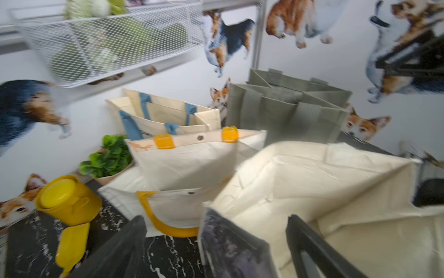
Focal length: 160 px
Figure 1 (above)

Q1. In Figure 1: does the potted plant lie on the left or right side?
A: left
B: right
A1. A

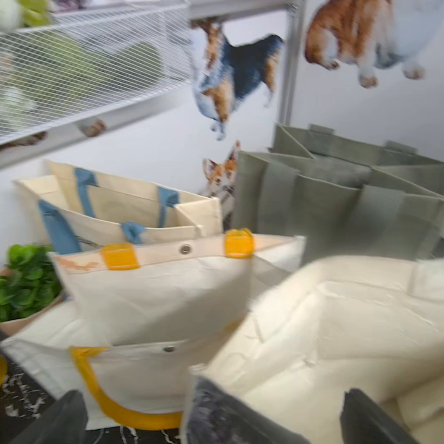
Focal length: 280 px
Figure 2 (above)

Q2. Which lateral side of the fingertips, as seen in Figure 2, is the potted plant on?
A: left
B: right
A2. A

